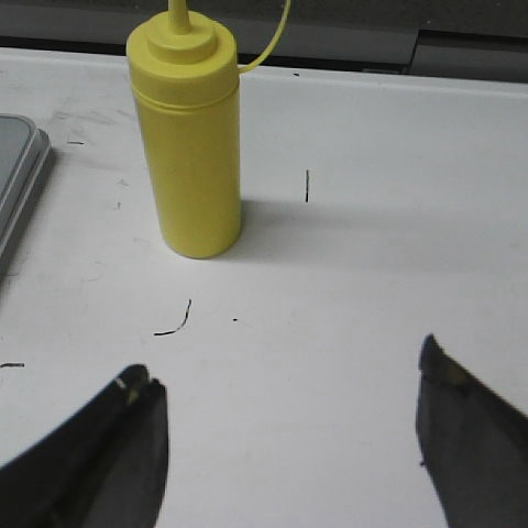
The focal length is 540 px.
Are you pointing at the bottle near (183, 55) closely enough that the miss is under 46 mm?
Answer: nope
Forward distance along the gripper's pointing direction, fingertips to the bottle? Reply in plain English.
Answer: Looks like 206 mm.
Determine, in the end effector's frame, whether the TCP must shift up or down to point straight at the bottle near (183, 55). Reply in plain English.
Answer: Go up.
